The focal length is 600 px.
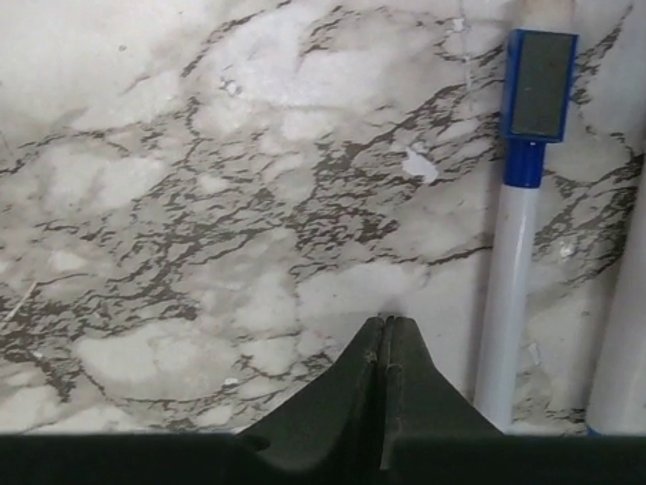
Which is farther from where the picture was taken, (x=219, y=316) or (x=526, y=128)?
(x=219, y=316)

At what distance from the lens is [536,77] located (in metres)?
0.119

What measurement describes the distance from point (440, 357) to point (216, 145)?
75 millimetres

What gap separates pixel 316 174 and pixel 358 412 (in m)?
0.070

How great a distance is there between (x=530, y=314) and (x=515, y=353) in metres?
0.011

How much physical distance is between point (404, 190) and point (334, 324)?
0.126 feet

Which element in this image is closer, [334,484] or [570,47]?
[334,484]

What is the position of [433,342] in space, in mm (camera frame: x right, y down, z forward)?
(28, 26, 150)

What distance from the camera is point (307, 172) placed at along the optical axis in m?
0.143

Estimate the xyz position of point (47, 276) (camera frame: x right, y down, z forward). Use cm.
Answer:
(-6.7, 0.8, 15.8)

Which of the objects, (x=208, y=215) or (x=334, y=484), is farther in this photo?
(x=208, y=215)

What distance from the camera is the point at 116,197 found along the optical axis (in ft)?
0.493

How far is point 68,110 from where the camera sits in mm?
146

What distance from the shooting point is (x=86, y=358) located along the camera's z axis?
0.163 metres

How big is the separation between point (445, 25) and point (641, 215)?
0.062m

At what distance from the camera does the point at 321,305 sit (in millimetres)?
151

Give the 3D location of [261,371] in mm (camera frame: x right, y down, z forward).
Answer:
(-15, 33, 158)

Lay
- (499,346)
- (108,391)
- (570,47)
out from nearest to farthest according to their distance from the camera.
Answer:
(570,47), (499,346), (108,391)

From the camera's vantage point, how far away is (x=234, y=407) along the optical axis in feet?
0.531

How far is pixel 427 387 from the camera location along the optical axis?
9.4 cm

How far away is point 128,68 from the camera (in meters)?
0.142

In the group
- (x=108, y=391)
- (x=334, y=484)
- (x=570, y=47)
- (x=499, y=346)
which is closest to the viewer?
(x=334, y=484)

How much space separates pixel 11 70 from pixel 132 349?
7.0 cm
